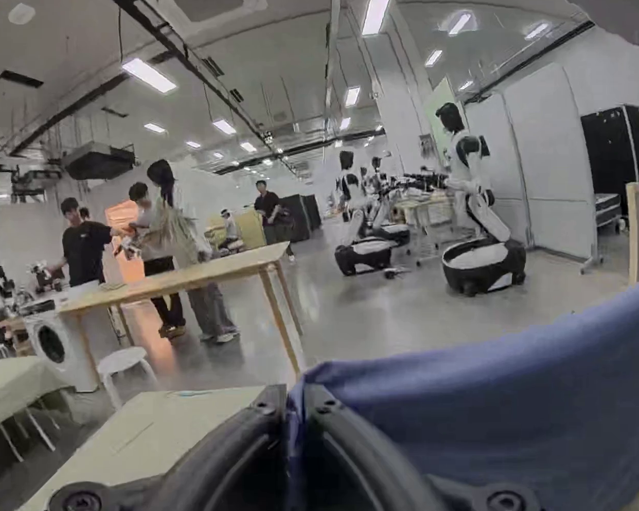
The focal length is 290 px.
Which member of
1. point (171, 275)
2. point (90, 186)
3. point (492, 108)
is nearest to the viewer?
point (171, 275)

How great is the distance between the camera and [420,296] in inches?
98.74

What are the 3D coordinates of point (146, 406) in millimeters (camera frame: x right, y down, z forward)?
(-576, 517, 787)

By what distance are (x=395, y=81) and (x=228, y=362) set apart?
223.96 inches

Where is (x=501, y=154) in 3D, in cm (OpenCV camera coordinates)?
(217.9, -118.4, 293.6)

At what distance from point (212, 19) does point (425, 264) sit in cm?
369.6

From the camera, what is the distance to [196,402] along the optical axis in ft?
2.645

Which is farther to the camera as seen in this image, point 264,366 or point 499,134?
point 499,134

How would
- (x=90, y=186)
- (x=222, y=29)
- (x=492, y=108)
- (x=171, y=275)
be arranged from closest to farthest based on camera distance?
(x=171, y=275) → (x=492, y=108) → (x=222, y=29) → (x=90, y=186)

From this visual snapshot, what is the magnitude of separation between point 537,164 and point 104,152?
7.347 m

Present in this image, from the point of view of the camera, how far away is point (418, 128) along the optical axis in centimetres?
521.2

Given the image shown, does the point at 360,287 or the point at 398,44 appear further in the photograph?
the point at 398,44

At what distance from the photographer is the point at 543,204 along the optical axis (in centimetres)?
245.1

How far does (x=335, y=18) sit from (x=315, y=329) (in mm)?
5039

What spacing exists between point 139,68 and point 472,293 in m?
4.603

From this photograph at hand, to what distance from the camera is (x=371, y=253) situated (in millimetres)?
3517

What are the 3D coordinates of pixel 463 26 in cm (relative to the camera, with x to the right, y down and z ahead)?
(395.5, -597.3, 558.7)

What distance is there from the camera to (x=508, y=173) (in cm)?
292.0

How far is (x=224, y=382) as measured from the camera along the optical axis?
1856 millimetres

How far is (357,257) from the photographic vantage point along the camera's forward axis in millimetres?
3532

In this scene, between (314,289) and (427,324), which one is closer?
(427,324)

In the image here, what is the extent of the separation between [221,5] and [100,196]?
603.7cm

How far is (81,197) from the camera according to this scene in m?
5.659
